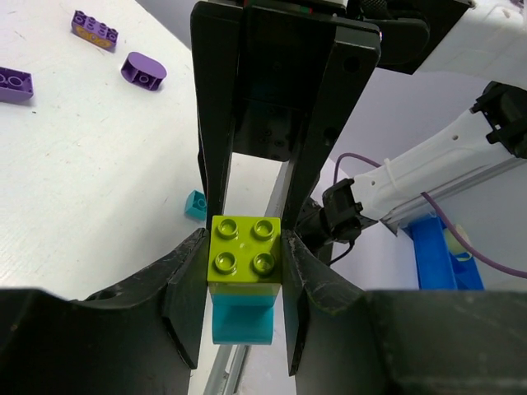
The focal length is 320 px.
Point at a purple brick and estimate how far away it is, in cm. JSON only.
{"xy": [15, 82], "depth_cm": 37.2}
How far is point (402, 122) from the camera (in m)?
0.715
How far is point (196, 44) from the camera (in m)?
0.136
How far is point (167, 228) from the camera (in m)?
0.434
